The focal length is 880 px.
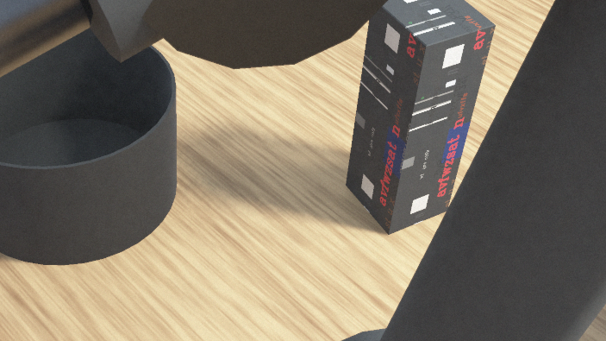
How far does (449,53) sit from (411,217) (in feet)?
0.594

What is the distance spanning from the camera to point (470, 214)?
0.336 m

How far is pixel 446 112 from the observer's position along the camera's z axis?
2.386 ft

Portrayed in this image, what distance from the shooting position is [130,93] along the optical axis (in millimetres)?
849

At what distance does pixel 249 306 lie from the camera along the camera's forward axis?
73.0 centimetres

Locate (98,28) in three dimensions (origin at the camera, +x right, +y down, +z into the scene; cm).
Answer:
(-7.0, -4.8, 30.1)

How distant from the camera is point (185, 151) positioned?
865 mm

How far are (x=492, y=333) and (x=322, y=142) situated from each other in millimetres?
555

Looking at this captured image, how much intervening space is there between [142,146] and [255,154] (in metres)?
0.183

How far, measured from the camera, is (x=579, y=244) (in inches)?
12.14

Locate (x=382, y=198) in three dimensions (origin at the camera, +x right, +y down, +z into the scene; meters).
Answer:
(0.071, 0.025, 0.789)

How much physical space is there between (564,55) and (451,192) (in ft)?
1.736

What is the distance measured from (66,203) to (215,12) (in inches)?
17.80

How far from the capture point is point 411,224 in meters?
0.810

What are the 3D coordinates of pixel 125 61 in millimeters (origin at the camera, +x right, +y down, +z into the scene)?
(-167, -102, 827)

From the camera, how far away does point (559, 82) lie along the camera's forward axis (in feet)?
0.948

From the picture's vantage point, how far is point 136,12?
27.4cm
